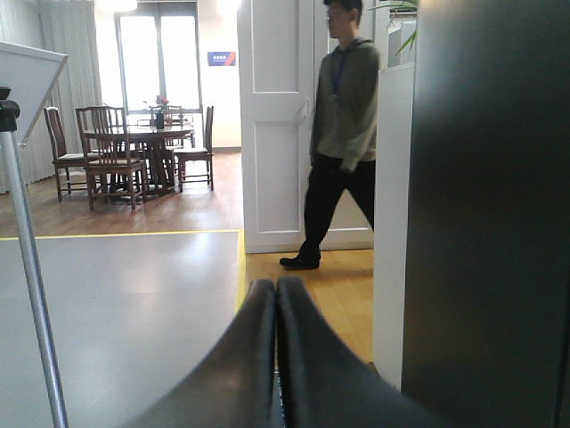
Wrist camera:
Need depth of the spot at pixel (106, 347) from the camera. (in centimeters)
194.9 cm
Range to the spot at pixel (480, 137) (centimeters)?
84.3 cm
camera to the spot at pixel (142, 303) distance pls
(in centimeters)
236.2 cm
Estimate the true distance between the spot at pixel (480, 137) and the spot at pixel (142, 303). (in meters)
1.979 m
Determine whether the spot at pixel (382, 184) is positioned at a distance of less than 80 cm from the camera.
no
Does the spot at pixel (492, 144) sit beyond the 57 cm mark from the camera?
yes
